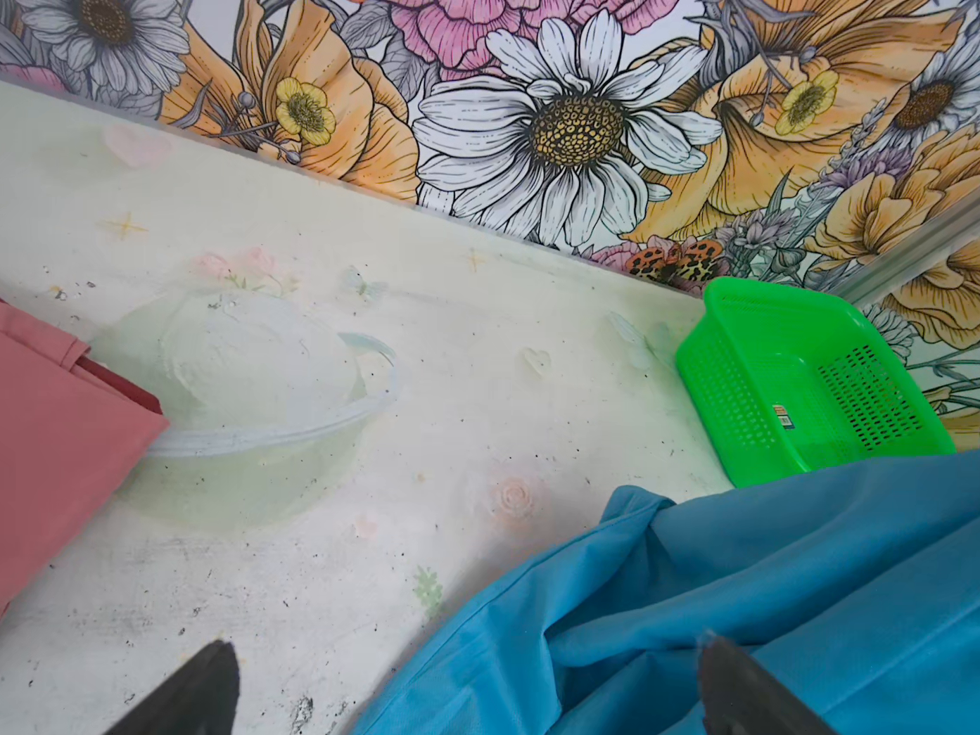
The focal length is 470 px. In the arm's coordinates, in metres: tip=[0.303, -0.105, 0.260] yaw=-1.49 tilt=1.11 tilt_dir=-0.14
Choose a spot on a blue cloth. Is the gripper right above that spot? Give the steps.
Blue cloth: at (945, 593)
Where the gripper would land: (298, 722)
Gap right in the image ≈ 0.179 m
Gap up in the image ≈ 0.028 m
Image right, in the arm's axes = (cos(yaw), sin(yaw)) = (cos(-1.49), sin(-1.49)) = (0.081, -0.997)
Image up, in the arm's axes = (-sin(yaw), cos(yaw)) = (0.997, 0.081)
Move = gap right × image right + gap up × image up = 0.179 × (0.081, -0.997) + 0.028 × (0.997, 0.081) = (0.042, -0.176) m
Target = tip + move = (0.303, -0.105) + (0.042, -0.176) = (0.345, -0.281) m
Length of the move = √(0.042² + (-0.176)²) = 0.181 m
Lined up (within 0.02 m)? 0.181 ≥ 0.02, so no
